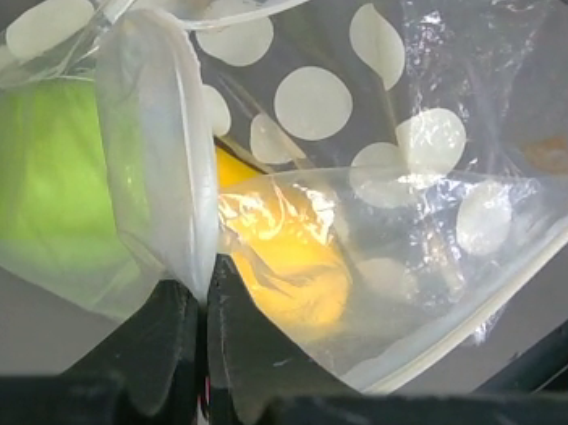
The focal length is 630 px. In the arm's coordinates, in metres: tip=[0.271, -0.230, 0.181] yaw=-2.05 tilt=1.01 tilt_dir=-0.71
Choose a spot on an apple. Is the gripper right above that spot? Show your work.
Apple: pixel (38, 180)
Going straight down, the gripper lands at: (128, 263)
Error right in the image ≈ -0.032 m
Error up in the image ≈ 0.029 m
Image right, in the arm's axes = (cos(yaw), sin(yaw)) = (cos(-2.05), sin(-2.05)) = (-0.461, -0.887)
Image up, in the arm's axes = (-sin(yaw), cos(yaw)) = (0.887, -0.461)
Move = error right · image right + error up · image up = -0.032 · (-0.461, -0.887) + 0.029 · (0.887, -0.461) = (0.040, 0.015) m
New position = tip + move = (0.271, -0.230) + (0.040, 0.015) = (0.311, -0.215) m
Length of the move = √(0.040² + 0.015²) = 0.043 m
Lined up (within 0.02 m)? 0.043 ≥ 0.02, so no
